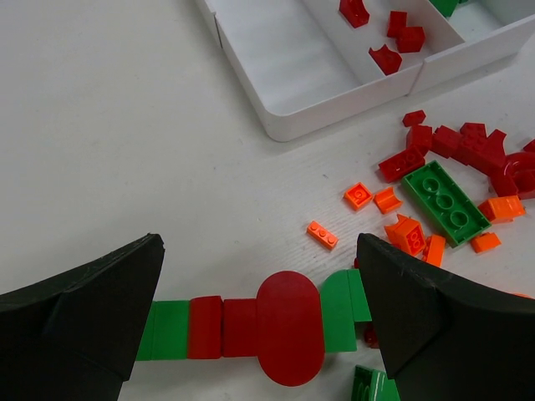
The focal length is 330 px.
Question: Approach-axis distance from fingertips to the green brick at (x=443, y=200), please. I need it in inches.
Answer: About 3.1 inches

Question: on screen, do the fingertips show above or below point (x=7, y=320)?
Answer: Above

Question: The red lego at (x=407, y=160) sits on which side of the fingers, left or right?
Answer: Right

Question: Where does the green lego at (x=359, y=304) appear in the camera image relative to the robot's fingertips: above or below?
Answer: Below

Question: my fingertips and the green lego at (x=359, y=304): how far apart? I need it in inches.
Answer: About 3.4 inches

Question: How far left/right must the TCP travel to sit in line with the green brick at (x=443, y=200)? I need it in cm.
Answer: 14.0 centimetres right

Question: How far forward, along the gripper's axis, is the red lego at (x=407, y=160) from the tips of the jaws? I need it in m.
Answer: About 0.109 metres

